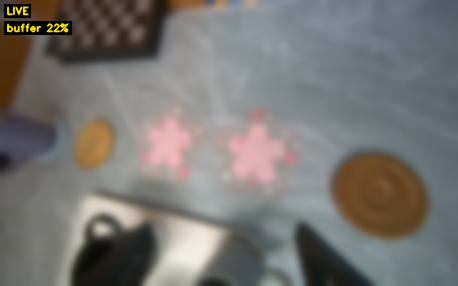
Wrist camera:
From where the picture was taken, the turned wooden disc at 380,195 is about twenty-three centimetres away.
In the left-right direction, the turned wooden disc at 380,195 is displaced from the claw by twenty-three centimetres to the right.
